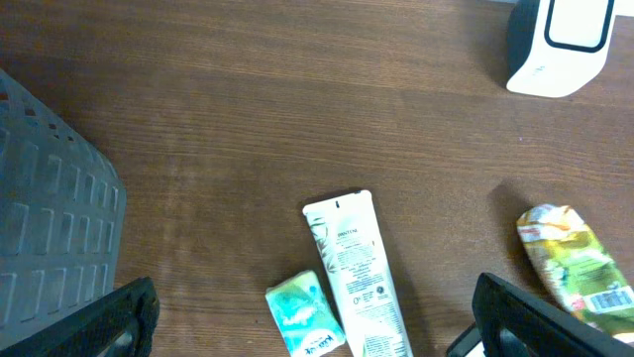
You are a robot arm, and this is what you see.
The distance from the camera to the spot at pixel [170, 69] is 0.380 meters.
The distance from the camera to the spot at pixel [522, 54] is 0.382 meters.
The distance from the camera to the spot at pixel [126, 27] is 0.387 meters.
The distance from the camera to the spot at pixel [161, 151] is 0.356 meters.
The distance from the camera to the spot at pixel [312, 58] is 0.401 meters.
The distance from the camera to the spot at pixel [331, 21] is 0.416 meters.
